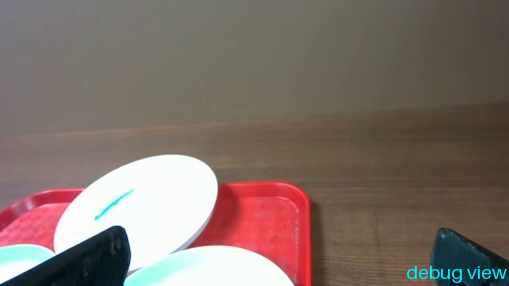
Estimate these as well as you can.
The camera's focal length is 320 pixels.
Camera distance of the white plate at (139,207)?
15.8 inches.
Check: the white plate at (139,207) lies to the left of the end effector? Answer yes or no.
yes
